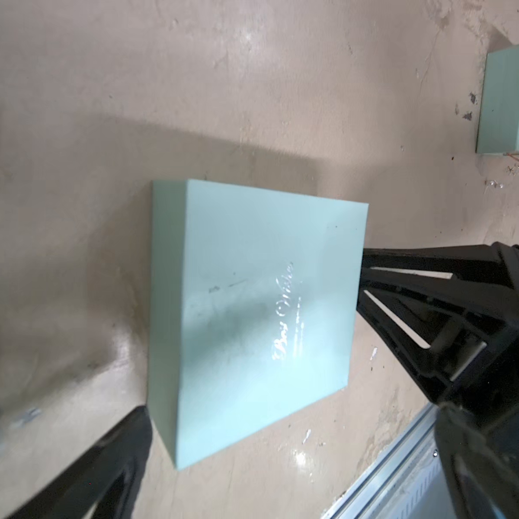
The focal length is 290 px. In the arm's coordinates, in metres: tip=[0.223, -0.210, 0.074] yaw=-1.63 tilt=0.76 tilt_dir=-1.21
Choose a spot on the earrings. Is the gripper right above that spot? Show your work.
Earrings: pixel (496, 183)
Where the gripper would land: (258, 383)
Offset right in the image: about 0.369 m
Offset up in the image: about 0.078 m
Image right, in the arm's axes = (cos(yaw), sin(yaw)) = (cos(-1.63), sin(-1.63)) = (-0.059, -0.998)
Image up, in the arm's axes = (-sin(yaw), cos(yaw)) = (0.998, -0.059)
Move = offset right * image right + offset up * image up = 0.369 * (-0.059, -0.998) + 0.078 * (0.998, -0.059) = (0.056, -0.373) m
Target = tip + move = (0.223, -0.210) + (0.056, -0.373) = (0.279, -0.583) m
Distance to move = sqrt(0.056^2 + (-0.373)^2) = 0.377 m
Lined up (within 0.02 m)? 0.377 >= 0.02, so no
